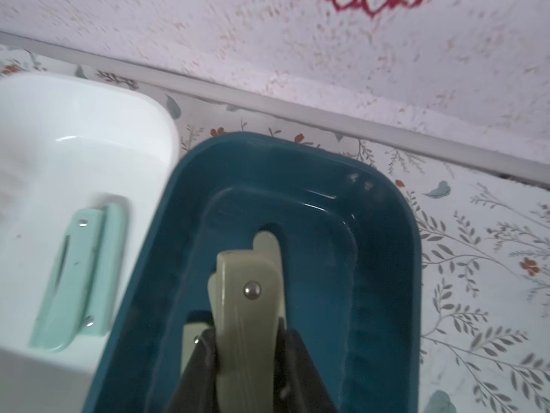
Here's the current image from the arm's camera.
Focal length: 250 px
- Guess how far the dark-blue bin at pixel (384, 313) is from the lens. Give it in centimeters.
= 17.8
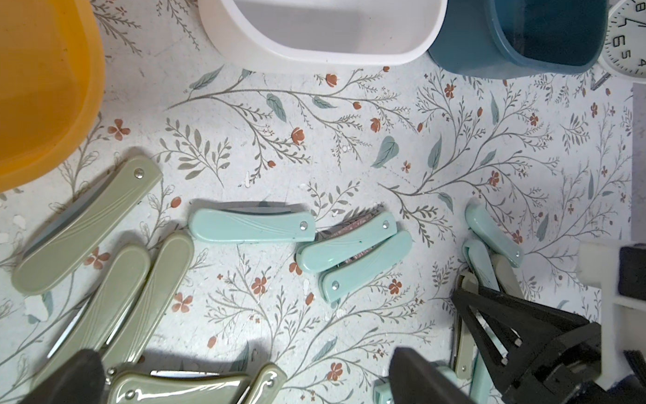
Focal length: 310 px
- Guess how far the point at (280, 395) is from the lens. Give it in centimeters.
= 24.7
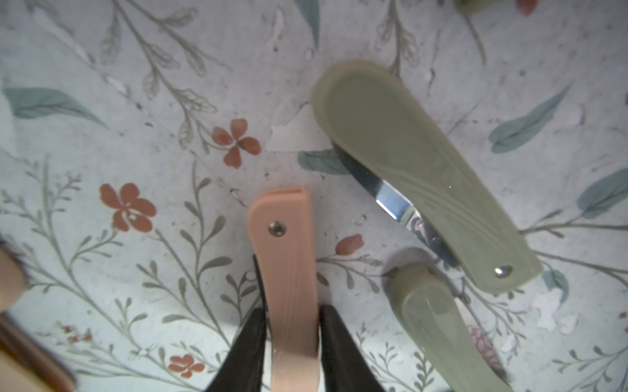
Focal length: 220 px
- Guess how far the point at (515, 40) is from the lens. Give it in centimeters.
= 6.3
